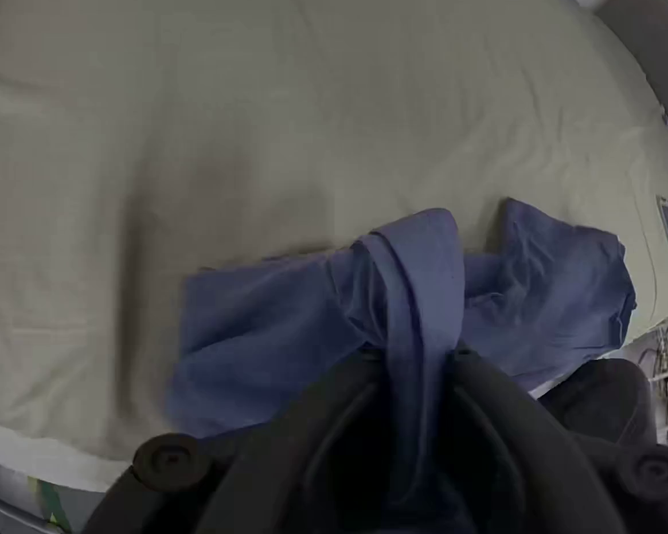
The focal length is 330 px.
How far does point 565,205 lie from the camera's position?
0.321 meters

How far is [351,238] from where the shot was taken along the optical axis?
238 mm

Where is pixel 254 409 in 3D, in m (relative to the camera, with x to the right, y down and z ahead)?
(-0.049, 0.083, 0.181)

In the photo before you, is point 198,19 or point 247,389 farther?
point 198,19

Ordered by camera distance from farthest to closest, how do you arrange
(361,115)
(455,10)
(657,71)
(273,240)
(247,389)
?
(657,71)
(455,10)
(361,115)
(273,240)
(247,389)

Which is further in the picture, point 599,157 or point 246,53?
point 599,157

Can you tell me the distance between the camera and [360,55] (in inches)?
11.12

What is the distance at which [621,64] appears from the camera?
0.554 m

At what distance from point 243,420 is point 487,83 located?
1.417 ft

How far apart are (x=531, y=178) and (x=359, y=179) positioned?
21.4cm

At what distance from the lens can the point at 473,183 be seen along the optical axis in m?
0.285

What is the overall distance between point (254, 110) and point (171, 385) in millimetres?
207

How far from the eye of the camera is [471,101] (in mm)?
314

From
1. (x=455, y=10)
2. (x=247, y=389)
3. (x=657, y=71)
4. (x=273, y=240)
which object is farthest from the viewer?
(x=657, y=71)

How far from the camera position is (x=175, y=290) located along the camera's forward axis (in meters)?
0.200

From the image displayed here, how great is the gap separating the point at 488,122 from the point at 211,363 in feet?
1.164

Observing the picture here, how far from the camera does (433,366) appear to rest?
0.313 feet

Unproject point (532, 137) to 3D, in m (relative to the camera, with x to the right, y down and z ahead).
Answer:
(0.250, -0.161, 0.334)

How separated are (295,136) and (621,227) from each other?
48.6 centimetres

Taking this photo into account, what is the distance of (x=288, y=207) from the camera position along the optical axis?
231 millimetres

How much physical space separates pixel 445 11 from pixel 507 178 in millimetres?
292

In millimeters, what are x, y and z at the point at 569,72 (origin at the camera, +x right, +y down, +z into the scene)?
(445, -369, 429)

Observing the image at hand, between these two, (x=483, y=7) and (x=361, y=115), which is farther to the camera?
(x=483, y=7)
